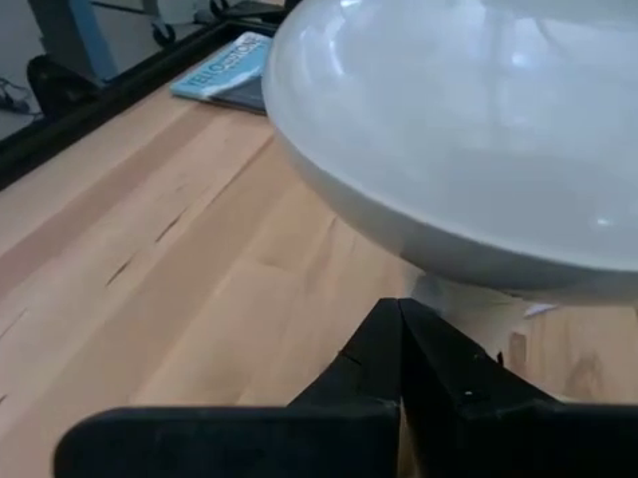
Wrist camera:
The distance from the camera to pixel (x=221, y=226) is 11.8 in.
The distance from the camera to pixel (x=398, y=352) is 2.9 in.
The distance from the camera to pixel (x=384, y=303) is 3.9 in.
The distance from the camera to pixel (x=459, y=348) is 2.9 in.
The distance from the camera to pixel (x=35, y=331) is 9.6 in.
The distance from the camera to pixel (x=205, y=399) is 8.4 in.
